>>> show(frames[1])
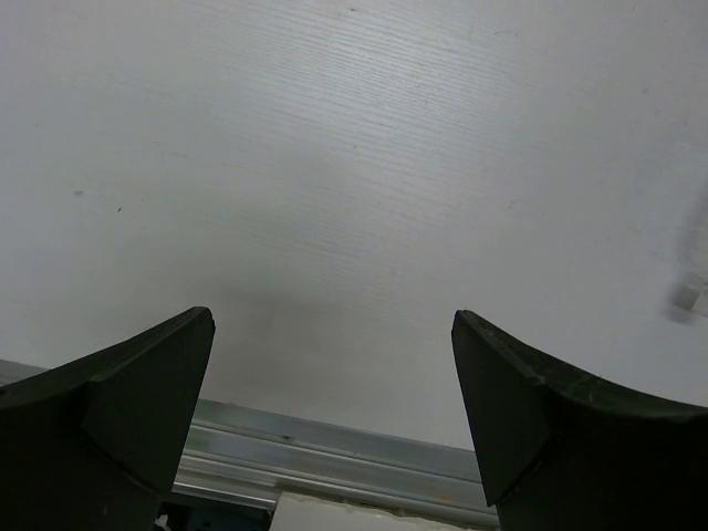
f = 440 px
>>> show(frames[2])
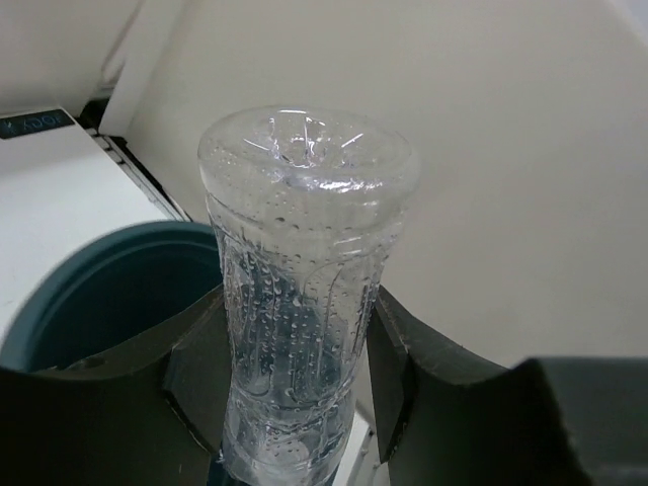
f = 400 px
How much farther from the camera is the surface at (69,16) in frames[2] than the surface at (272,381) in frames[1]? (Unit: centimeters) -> 12.5 cm
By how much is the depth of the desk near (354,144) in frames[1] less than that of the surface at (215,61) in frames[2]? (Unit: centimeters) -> 25.7 cm
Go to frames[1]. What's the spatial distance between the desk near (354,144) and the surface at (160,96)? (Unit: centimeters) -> 13.0 cm
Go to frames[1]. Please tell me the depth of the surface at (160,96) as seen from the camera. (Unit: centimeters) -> 28.0 cm
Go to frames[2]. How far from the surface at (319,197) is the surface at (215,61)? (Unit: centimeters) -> 53.4 cm
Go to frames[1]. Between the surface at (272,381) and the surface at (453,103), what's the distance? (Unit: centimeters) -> 23.9 cm
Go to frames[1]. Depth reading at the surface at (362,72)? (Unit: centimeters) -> 28.6 cm
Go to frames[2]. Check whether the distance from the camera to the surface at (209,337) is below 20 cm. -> Yes
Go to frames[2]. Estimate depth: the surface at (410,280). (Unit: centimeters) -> 56.8 cm
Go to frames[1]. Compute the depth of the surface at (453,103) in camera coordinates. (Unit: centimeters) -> 29.5 cm
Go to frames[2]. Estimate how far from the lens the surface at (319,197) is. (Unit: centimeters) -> 10.1 cm
